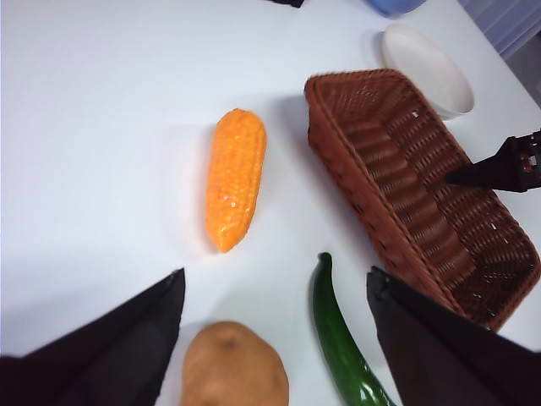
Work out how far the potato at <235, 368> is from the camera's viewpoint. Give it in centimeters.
21.0 cm

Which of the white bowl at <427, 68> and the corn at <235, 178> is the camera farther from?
the white bowl

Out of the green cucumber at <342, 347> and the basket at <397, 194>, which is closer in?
the green cucumber

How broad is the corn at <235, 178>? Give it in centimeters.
4.4 cm

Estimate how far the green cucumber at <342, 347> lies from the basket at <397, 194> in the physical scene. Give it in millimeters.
204 mm

